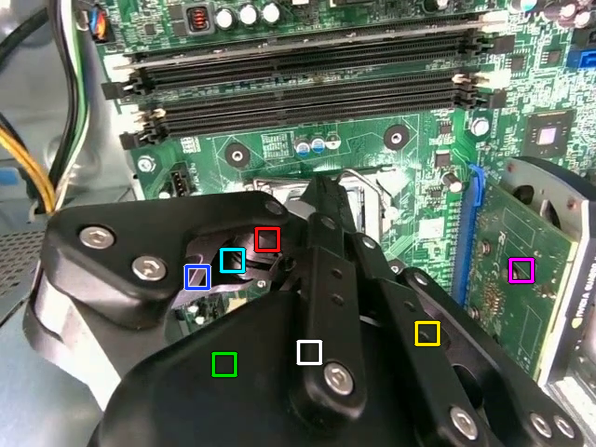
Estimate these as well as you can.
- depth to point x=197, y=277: 10 centimeters
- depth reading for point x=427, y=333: 9 centimeters
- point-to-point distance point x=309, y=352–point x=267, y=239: 5 centimeters
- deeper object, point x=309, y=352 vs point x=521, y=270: Point x=521, y=270
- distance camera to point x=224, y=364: 6 centimeters
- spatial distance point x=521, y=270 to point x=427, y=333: 9 centimeters
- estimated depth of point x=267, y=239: 11 centimeters
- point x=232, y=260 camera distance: 11 centimeters
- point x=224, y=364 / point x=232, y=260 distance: 5 centimeters
